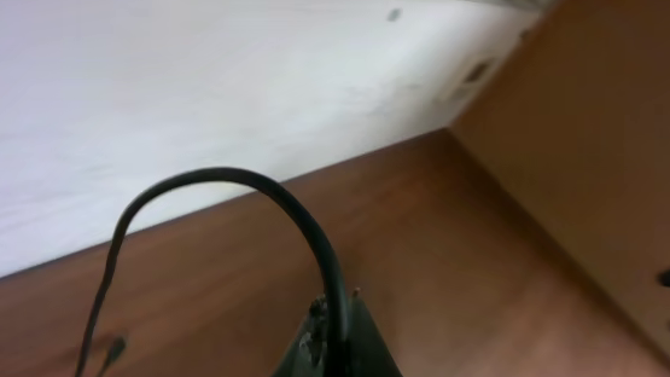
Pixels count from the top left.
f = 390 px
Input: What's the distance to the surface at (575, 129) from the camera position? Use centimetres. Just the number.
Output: 89.4
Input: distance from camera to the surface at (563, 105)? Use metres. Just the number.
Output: 0.896
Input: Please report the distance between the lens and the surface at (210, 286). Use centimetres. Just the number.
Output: 51.8
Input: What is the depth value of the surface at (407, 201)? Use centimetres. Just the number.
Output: 81.0
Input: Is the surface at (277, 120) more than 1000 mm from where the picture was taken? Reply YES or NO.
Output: NO
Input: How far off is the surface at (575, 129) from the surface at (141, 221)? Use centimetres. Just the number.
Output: 91.5
